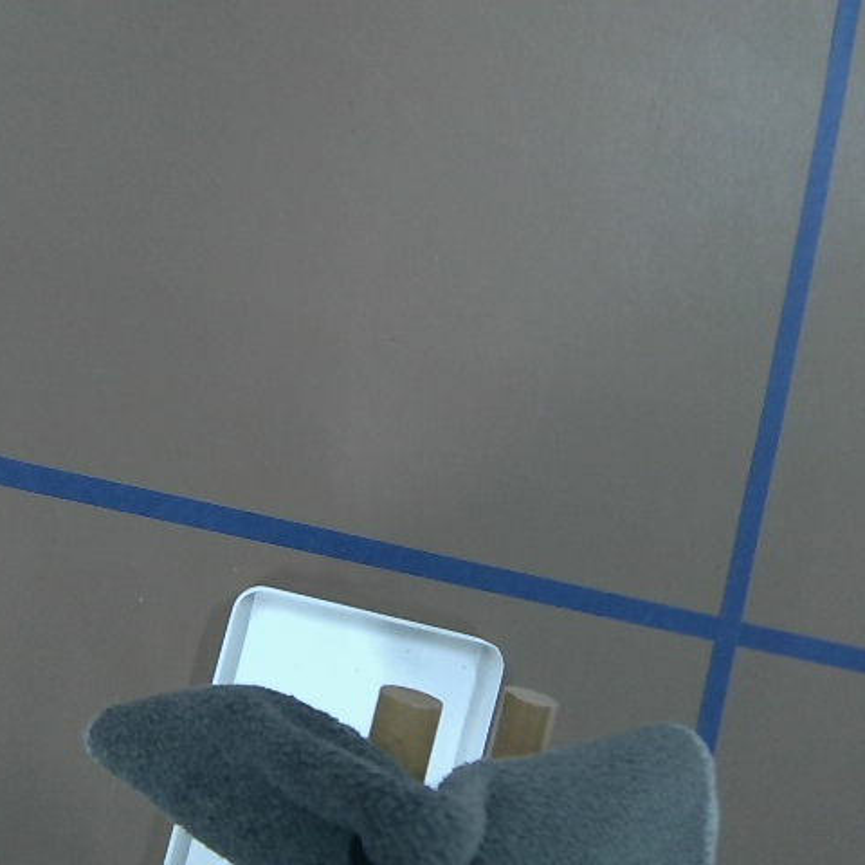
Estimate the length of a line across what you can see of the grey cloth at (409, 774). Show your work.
Actual size ≈ 11.3 cm
Edge pixels: (118, 774), (712, 774)
Size in pixels = 712 - 118 = 594 px
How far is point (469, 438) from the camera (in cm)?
32.9
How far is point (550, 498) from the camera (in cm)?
33.4
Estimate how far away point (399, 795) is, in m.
0.13
